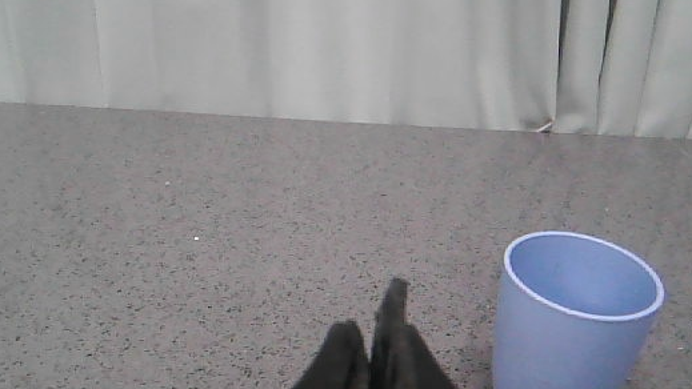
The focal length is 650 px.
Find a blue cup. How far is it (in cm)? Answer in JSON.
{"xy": [582, 299], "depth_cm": 37.8}
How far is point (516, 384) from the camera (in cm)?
34.7
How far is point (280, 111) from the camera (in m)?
0.778
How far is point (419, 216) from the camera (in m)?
0.593
